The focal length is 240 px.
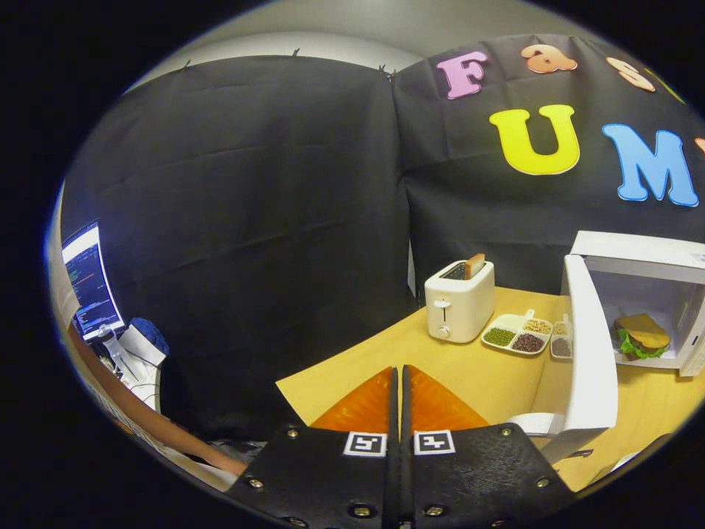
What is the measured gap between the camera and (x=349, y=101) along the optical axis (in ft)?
2.617

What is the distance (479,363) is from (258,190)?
801mm

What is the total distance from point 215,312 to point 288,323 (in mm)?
259

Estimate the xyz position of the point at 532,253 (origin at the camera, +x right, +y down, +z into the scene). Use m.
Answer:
(0.590, -0.048, 0.635)

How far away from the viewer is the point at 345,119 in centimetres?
80.4

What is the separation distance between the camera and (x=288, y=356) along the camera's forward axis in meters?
0.786

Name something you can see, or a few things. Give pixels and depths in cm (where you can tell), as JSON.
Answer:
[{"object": "lit monitor", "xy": [89, 281]}, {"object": "desk", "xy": [475, 378], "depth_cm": 34.6}, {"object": "microwave", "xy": [662, 300]}, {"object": "divided tray", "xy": [518, 332], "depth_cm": 42.6}]

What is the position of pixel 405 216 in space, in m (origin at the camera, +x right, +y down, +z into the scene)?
(0.226, -0.243, 1.012)

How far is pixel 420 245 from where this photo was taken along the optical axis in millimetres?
1043

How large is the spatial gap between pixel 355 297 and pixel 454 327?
494mm

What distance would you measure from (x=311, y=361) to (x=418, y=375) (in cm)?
81.3

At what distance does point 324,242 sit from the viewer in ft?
2.719

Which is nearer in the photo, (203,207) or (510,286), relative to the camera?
(203,207)

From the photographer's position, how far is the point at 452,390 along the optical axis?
33.8cm

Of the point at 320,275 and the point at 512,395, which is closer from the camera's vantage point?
the point at 512,395

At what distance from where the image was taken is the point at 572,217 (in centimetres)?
49.6

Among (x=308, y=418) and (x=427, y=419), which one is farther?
(x=308, y=418)

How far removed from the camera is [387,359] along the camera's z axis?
49.1 cm
